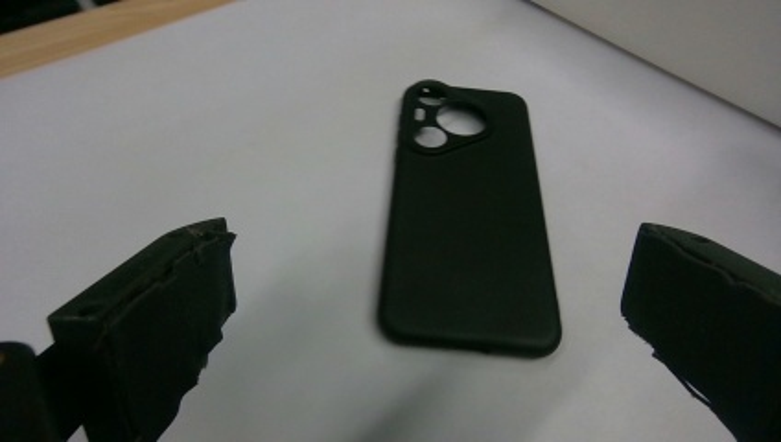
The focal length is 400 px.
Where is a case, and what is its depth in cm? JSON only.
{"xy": [470, 216], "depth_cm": 19.4}
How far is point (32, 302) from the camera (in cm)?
17.1
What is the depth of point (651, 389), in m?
0.161
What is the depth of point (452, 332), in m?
0.162
